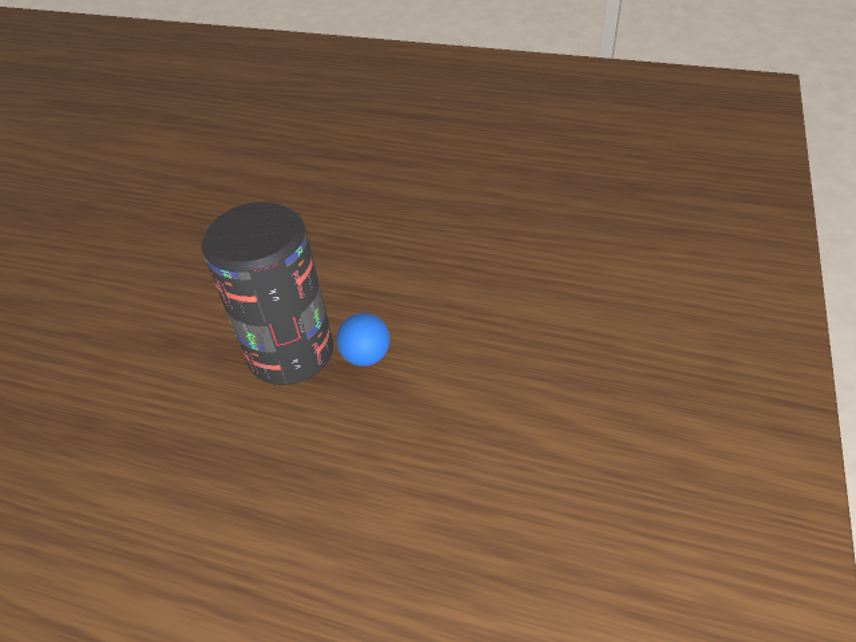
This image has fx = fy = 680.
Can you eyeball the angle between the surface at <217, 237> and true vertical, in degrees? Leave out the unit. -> 90
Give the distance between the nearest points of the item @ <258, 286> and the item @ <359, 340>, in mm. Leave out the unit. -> 6
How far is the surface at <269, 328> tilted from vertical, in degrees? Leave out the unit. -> 0
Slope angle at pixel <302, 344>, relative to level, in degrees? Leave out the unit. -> 90
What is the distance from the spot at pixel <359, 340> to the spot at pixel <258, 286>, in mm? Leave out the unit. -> 88
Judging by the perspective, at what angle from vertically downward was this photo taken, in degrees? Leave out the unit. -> 42
